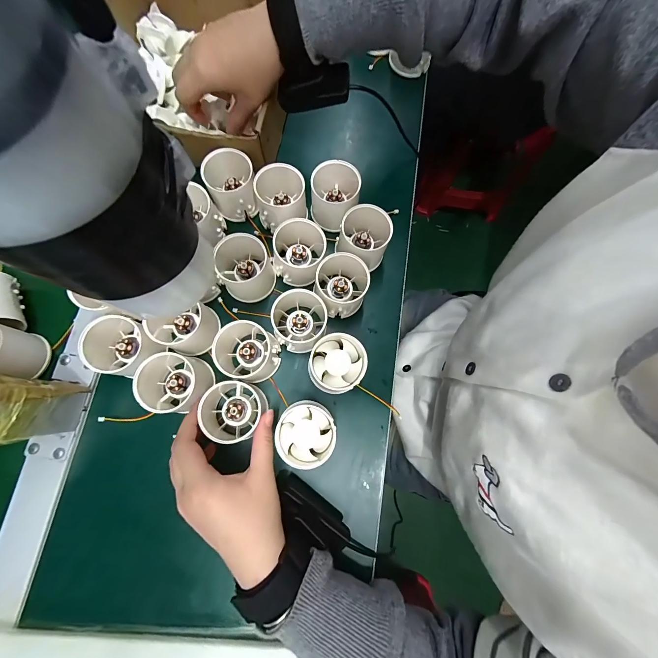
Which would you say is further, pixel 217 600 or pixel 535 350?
pixel 217 600

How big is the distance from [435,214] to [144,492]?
4.134 feet

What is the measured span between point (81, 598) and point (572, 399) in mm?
421

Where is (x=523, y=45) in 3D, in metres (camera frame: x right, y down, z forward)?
(0.147, -0.214, 0.229)

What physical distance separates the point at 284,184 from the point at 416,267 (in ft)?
3.841

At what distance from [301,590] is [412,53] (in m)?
0.434

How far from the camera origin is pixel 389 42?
0.826ft

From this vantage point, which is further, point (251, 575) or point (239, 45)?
point (239, 45)

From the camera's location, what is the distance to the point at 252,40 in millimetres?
260

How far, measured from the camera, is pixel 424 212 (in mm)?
1204

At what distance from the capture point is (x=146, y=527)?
0.290 metres

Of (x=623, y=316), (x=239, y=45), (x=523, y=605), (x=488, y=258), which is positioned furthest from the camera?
(x=488, y=258)

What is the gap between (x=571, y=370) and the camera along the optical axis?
0.658 ft

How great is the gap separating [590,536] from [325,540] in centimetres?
18.0

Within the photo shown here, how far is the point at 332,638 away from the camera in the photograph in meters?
0.215

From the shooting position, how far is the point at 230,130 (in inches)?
12.53

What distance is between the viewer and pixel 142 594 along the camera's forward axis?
26.9 centimetres

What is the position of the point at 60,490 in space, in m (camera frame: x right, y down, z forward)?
(-0.246, 0.148, 0.279)

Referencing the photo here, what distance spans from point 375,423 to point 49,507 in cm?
31.3

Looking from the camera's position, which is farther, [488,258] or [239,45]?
[488,258]

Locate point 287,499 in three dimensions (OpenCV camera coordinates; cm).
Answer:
(-3.5, 14.5, 25.8)

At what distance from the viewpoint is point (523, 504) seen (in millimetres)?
199

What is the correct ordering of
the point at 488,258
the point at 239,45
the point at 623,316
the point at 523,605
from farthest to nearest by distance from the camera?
the point at 488,258
the point at 239,45
the point at 523,605
the point at 623,316
